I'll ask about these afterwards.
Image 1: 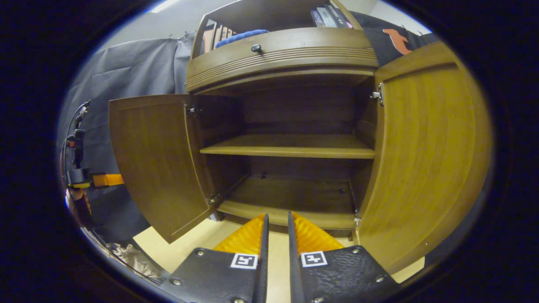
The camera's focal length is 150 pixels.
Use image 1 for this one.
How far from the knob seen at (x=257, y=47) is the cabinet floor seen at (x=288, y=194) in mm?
573 millimeters

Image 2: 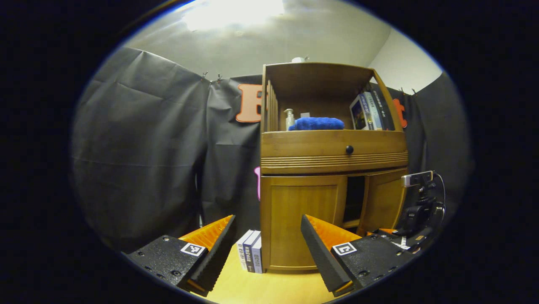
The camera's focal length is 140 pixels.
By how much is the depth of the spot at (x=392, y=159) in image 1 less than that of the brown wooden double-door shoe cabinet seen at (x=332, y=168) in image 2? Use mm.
177 millimeters

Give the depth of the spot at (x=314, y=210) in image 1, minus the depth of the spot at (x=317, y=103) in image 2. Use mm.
-302 millimeters

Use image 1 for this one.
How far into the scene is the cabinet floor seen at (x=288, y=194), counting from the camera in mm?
565 millimeters

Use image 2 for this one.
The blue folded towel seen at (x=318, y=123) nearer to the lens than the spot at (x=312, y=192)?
no

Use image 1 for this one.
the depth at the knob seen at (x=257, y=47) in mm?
253 millimeters

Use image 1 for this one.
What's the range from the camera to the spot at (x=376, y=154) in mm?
260 millimeters

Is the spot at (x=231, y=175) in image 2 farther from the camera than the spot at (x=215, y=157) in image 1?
yes

